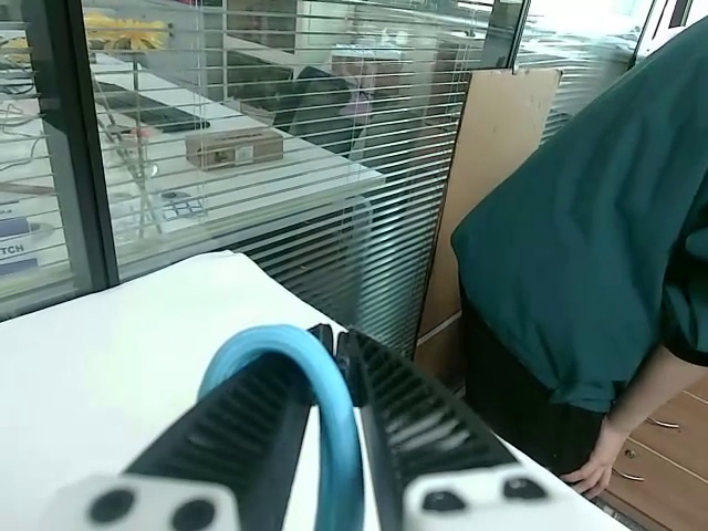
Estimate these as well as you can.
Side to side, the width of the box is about 2.2 inches.
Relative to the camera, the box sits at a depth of 29.8 inches.
